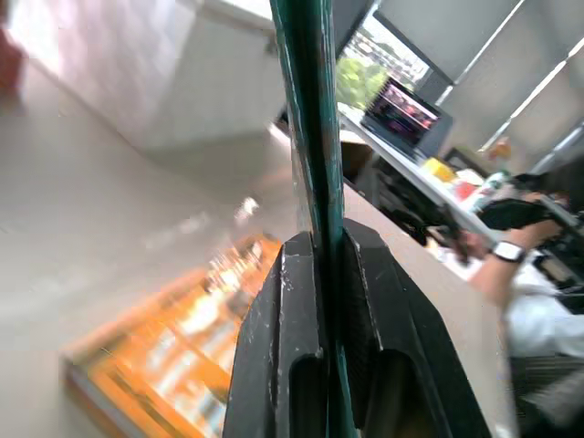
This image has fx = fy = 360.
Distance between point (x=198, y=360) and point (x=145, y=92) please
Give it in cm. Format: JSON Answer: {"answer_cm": 30.0}
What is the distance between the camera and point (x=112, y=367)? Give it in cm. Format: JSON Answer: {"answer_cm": 18.5}
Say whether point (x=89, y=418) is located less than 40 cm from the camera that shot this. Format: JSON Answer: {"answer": true}
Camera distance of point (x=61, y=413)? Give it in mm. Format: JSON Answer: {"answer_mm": 170}
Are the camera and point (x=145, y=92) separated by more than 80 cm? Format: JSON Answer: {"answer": false}
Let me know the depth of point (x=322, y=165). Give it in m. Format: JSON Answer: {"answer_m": 0.075}
